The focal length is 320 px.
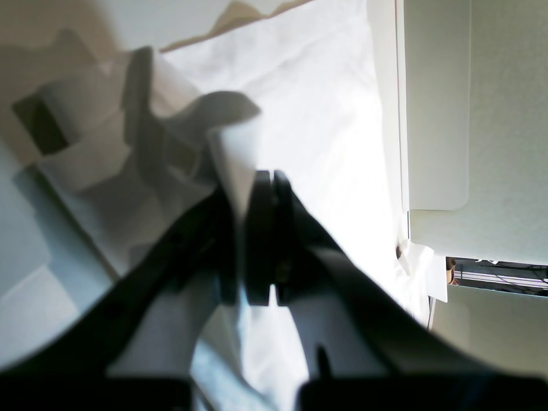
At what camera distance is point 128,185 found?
13.5 cm

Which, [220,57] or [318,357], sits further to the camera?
[220,57]

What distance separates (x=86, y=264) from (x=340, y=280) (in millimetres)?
104

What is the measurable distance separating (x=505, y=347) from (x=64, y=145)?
1244 mm

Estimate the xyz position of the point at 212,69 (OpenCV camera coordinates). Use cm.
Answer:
(-3.9, -8.5, 19.8)

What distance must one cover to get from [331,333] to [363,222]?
1.287 ft

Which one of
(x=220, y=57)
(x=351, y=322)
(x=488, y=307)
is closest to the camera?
(x=351, y=322)

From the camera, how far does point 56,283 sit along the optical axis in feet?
0.38

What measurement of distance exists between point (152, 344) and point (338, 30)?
0.36 meters

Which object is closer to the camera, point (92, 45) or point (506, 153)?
point (92, 45)

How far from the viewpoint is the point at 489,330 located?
3.407 feet

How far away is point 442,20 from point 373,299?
61.5 cm

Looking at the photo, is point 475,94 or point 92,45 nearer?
point 92,45

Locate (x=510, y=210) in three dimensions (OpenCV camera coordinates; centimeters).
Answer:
(40.7, 0.9, 58.3)

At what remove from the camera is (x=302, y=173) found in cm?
30.2

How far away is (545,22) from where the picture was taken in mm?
479

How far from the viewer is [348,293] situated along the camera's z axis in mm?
67

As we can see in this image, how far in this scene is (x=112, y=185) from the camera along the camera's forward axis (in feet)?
0.43

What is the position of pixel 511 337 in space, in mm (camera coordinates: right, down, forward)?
(711, 398, 1009)

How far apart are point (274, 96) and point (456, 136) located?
1.489 ft

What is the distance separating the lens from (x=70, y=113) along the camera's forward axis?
11.9 centimetres

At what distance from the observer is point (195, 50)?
0.612ft

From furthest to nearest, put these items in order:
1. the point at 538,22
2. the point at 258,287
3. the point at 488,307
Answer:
the point at 488,307 → the point at 538,22 → the point at 258,287
